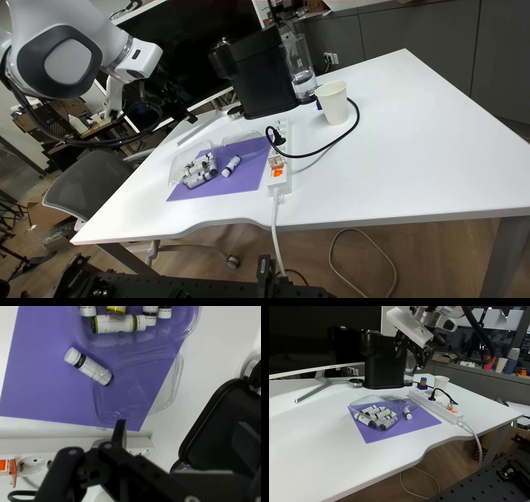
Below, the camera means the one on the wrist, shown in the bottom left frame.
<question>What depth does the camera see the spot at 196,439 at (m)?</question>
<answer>0.542 m</answer>
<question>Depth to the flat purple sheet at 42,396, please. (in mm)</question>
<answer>322 mm</answer>
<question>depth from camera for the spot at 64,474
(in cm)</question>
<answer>9.3 cm</answer>
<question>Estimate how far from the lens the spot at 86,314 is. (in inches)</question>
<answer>10.5 in</answer>
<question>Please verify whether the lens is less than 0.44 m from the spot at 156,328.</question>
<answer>yes</answer>
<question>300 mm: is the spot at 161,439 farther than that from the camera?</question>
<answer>yes</answer>
